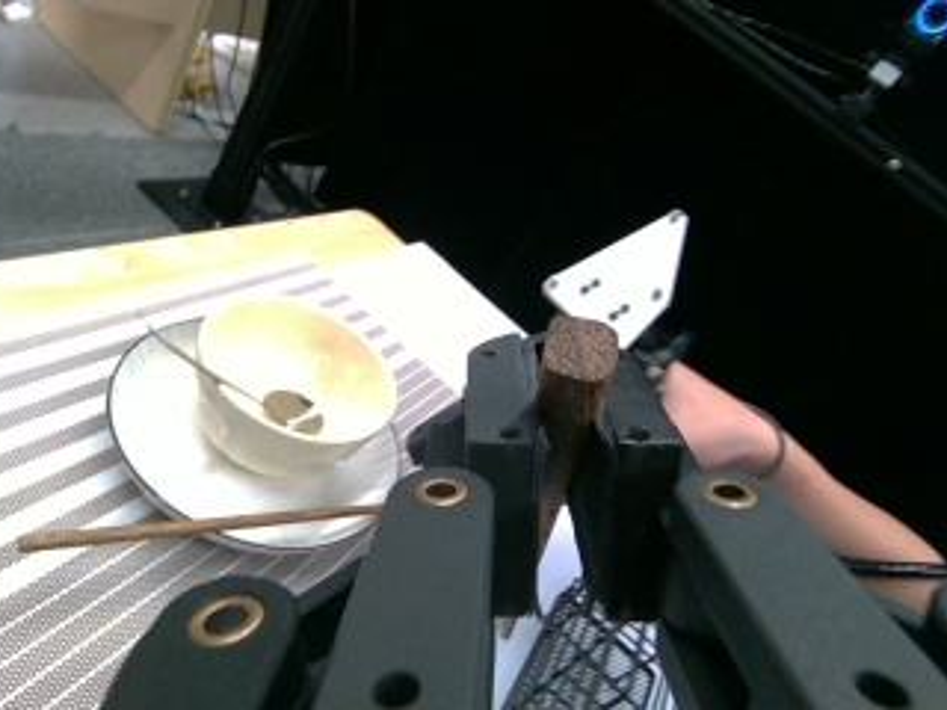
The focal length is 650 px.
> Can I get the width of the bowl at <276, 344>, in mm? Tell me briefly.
Edge to edge, the bowl at <276, 344> spans 119 millimeters.
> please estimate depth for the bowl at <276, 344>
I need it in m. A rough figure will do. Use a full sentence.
Relative to the camera, the bowl at <276, 344> sits at a depth of 0.42 meters.
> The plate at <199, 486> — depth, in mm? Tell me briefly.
The depth of the plate at <199, 486> is 359 millimeters.
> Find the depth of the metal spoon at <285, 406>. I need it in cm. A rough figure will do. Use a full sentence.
The metal spoon at <285, 406> is at a depth of 40 centimeters.
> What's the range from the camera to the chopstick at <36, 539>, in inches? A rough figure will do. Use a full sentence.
The chopstick at <36, 539> appears at a camera distance of 11 inches.
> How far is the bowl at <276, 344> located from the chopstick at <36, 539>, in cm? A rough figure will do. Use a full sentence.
The segment joining the bowl at <276, 344> and the chopstick at <36, 539> has a length of 18 centimeters.
